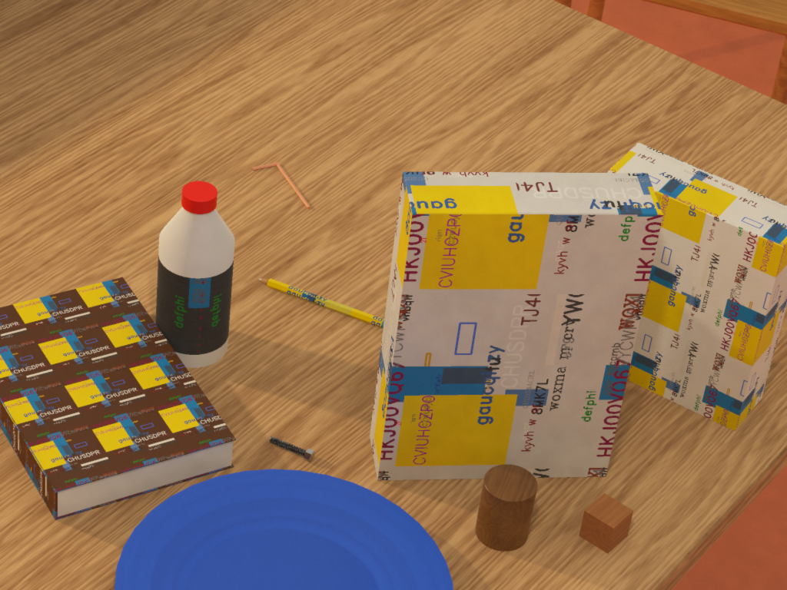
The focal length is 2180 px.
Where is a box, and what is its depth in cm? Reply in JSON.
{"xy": [510, 322], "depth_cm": 174.1}
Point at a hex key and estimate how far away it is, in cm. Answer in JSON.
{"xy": [286, 177], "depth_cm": 215.9}
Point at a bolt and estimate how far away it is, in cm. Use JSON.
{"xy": [293, 449], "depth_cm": 184.5}
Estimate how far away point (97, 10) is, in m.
2.372
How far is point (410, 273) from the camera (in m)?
1.696
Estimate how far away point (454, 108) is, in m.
2.290
